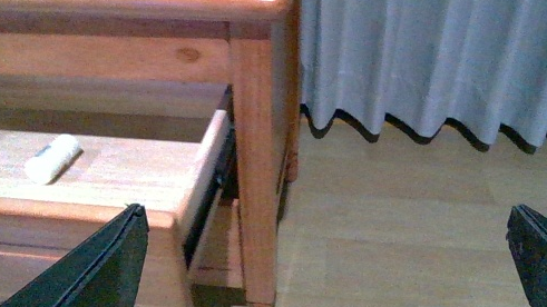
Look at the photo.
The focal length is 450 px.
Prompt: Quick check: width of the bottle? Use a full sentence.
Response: The span of the bottle from edge to edge is 3.1 cm.

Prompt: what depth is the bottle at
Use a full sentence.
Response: The estimated depth of the bottle from the camera is 44.1 cm.

